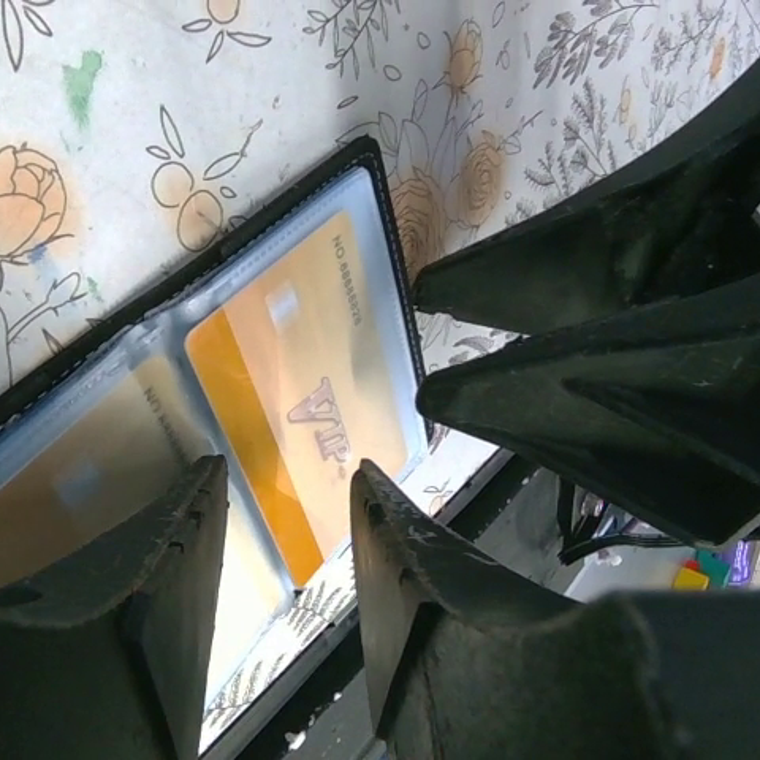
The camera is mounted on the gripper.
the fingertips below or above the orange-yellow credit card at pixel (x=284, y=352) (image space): below
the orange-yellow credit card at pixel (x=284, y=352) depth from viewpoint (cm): 15.6
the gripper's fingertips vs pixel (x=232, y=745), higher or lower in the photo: higher
